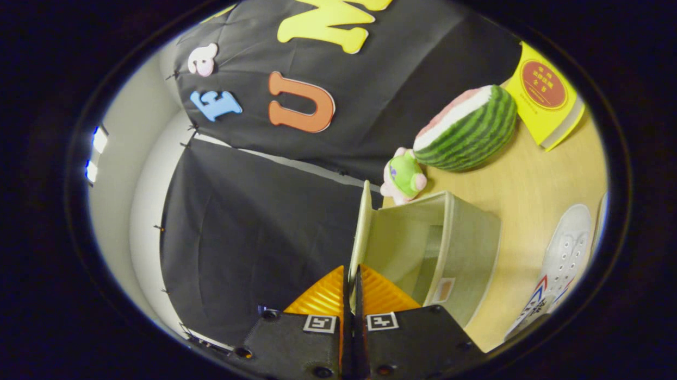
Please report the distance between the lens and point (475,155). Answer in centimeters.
That's 25.6 centimeters.

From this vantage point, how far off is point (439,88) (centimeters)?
37.9 centimeters.

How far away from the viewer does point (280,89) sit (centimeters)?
Around 56.9 centimeters.

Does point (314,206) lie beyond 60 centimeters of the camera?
yes

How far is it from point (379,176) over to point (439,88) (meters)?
About 0.676 meters apart.

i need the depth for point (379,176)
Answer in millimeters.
About 994 millimeters.

